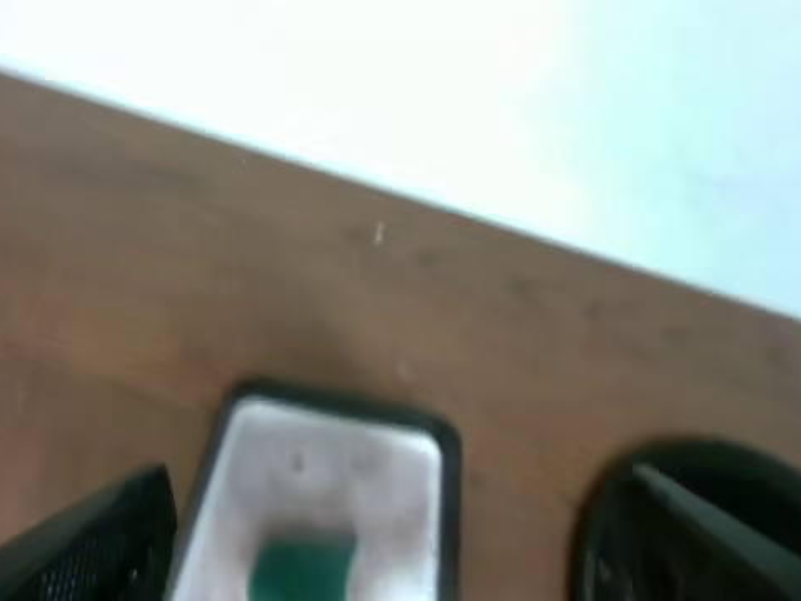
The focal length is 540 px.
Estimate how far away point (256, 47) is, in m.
0.562
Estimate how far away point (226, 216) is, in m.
0.566
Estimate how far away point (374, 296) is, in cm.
54.8
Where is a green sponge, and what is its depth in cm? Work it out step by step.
Position in the image: (301, 565)
Opposite edges: (254, 569), (347, 569)
Apparent size = 347 - 254 = 93 px
True size ≈ 6.1 cm
Distance = focal length × true size / apparent size = 540 × 6.1 / 93 = 35.4 cm
